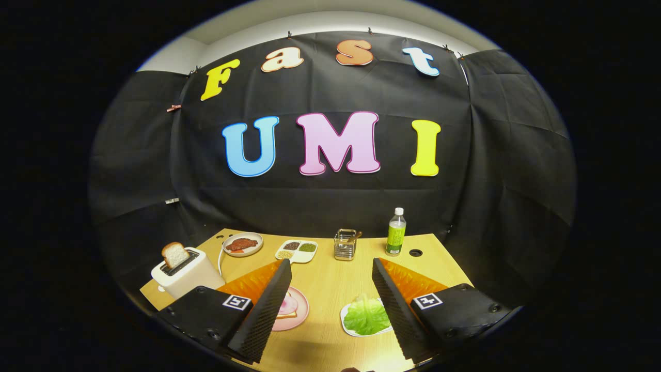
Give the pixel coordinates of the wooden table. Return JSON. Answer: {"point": [330, 279]}
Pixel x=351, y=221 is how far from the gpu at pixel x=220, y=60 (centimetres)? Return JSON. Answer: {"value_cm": null}
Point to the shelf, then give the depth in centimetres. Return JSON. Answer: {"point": null, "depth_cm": null}
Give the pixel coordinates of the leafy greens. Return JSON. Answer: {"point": [365, 315]}
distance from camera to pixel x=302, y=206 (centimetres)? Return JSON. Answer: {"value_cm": 83.5}
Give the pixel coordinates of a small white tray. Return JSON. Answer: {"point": [344, 313]}
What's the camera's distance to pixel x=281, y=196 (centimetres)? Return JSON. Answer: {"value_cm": 82.4}
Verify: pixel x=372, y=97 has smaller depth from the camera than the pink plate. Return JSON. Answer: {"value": false}
